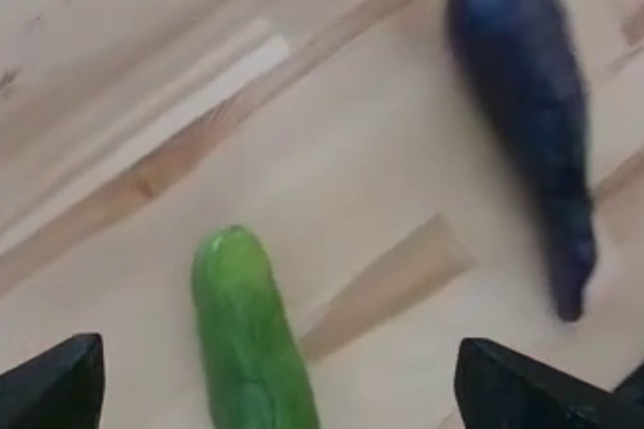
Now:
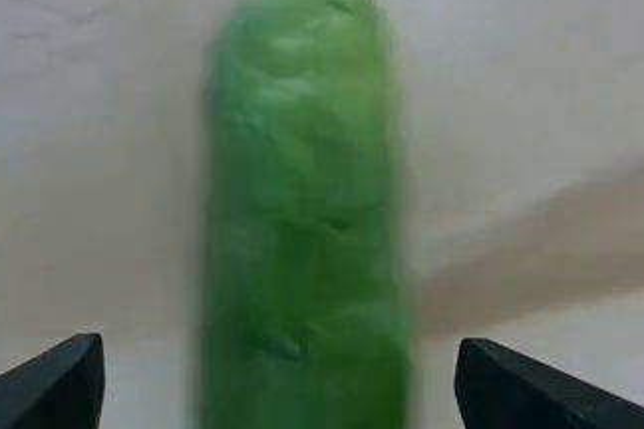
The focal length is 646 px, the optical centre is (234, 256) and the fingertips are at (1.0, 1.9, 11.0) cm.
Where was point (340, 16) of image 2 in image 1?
[244, 245]
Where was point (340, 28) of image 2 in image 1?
[245, 249]
